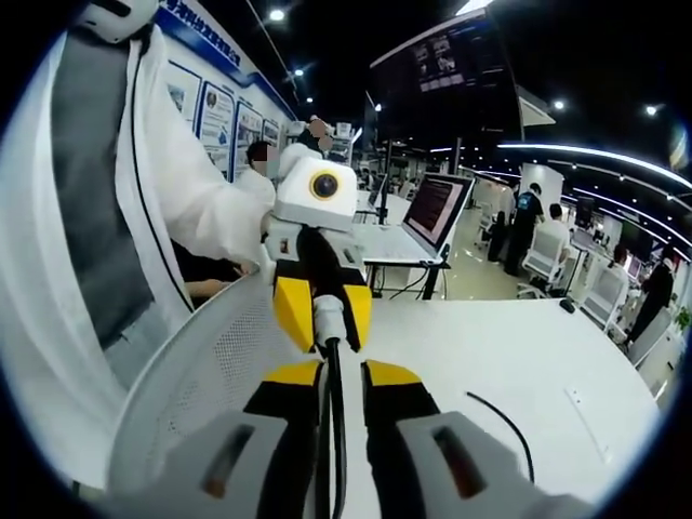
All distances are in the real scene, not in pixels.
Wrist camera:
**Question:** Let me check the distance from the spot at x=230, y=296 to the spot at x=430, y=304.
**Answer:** 58.7 cm

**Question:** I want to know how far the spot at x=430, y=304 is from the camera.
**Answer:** 65.7 cm

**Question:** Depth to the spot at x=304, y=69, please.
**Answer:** 257.8 cm

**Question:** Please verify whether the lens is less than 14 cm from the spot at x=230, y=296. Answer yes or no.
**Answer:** no

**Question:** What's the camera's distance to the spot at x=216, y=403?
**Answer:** 15.8 cm

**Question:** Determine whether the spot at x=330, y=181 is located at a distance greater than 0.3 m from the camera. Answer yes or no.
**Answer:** no

